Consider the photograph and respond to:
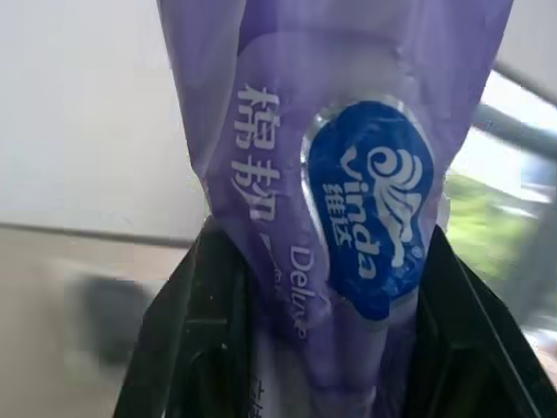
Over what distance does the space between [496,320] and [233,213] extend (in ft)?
0.132

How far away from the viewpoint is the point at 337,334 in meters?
0.063

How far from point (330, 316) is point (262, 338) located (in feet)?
0.043

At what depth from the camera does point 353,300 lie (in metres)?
0.061

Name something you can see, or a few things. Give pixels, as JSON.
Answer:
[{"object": "pack", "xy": [352, 149]}]

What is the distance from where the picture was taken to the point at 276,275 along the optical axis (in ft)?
0.207

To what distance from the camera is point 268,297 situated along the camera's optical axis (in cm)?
6.6

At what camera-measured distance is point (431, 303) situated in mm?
61

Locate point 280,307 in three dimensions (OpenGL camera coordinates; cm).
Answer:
(0.0, -1.5, -6.5)

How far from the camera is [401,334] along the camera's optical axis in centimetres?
6.2

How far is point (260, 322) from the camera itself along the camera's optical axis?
6.9 cm

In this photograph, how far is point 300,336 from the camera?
6.4cm

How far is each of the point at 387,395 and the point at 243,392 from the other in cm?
2.2

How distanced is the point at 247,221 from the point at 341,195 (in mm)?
14

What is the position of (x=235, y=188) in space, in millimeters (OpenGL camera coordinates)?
(-6, 3, -62)
